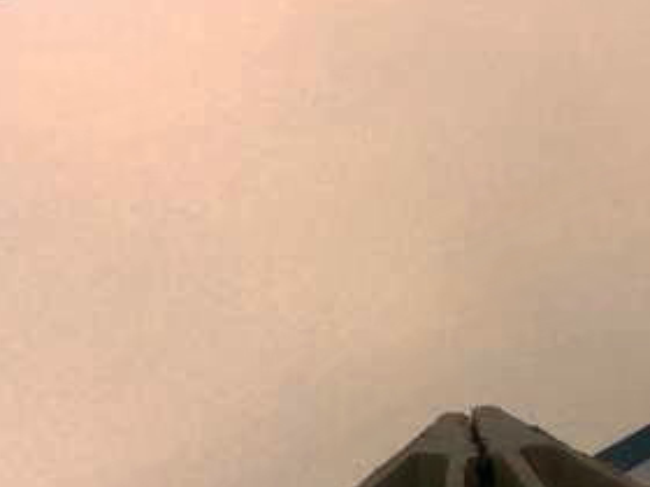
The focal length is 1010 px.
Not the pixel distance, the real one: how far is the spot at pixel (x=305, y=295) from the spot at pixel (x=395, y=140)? 104 millimetres
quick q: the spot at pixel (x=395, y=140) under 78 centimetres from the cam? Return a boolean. True
